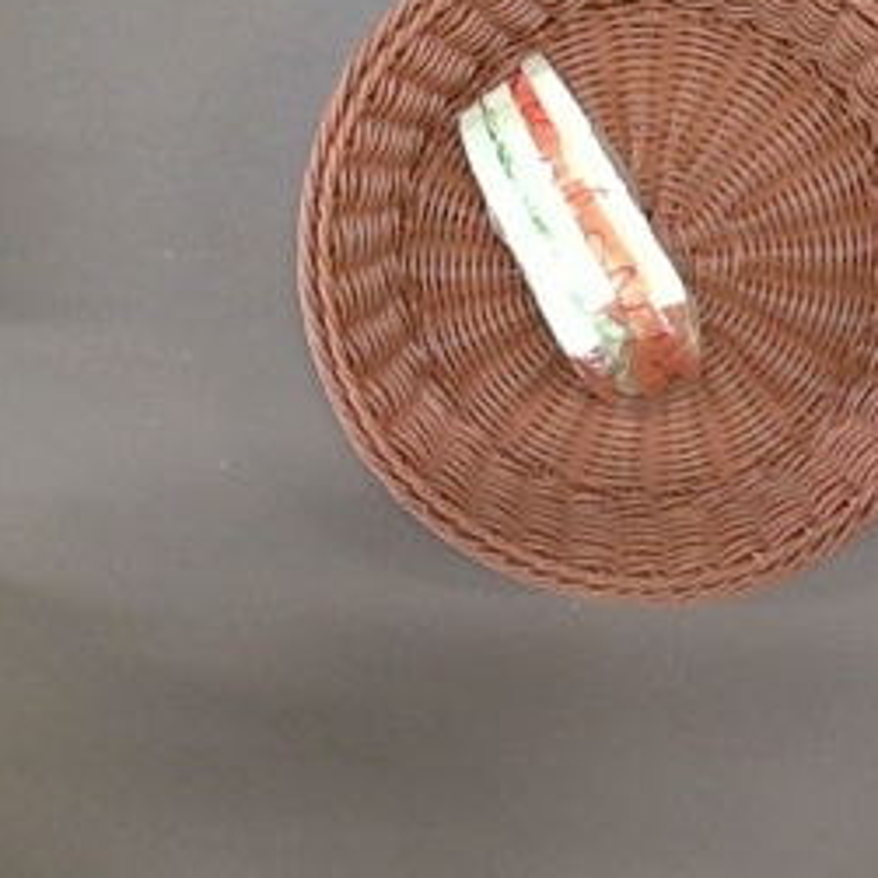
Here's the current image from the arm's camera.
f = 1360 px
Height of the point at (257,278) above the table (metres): 0.000
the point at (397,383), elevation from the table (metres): 0.029
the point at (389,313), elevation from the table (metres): 0.021
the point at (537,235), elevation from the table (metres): 0.091
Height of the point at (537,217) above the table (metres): 0.088
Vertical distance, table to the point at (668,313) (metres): 0.113
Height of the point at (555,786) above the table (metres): 0.000
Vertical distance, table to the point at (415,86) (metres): 0.032
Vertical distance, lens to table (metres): 0.626
